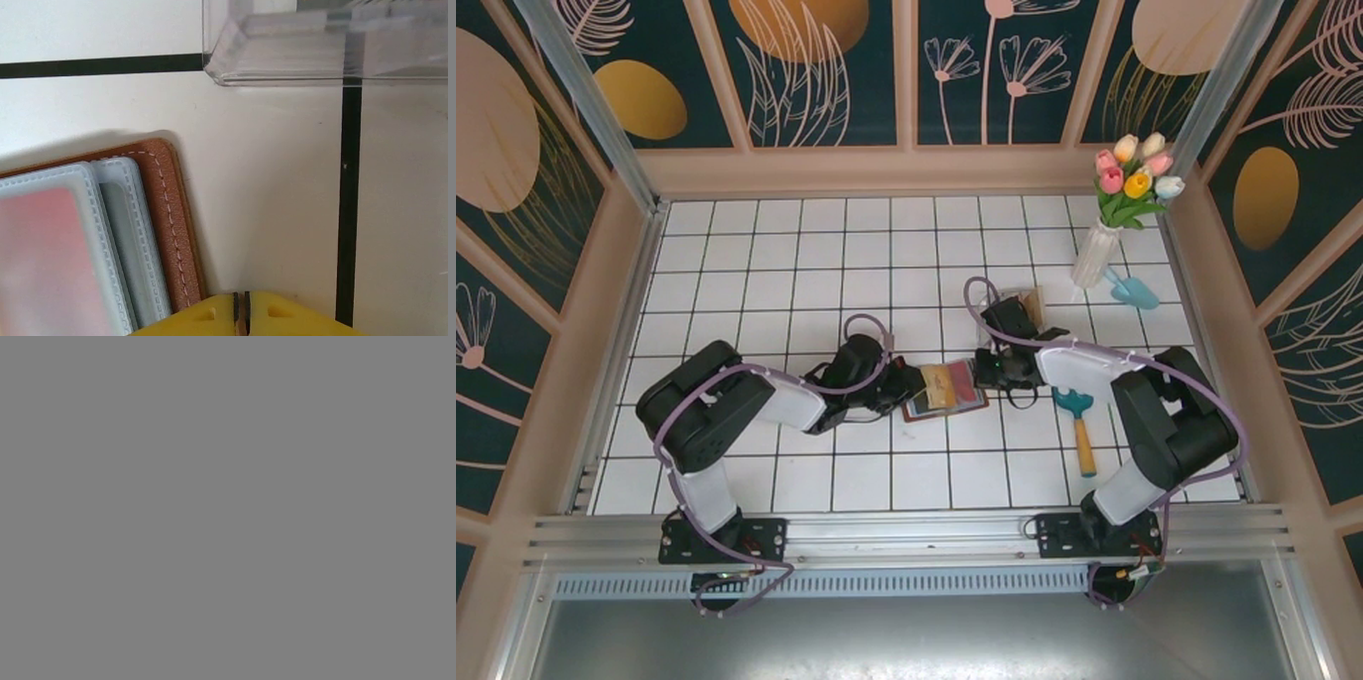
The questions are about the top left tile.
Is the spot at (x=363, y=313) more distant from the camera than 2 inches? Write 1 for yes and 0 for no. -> 1
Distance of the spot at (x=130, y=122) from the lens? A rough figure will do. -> Approx. 4 inches.
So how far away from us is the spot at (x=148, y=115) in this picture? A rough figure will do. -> Approx. 4 inches.
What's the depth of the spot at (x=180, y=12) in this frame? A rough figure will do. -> Approx. 4 inches.
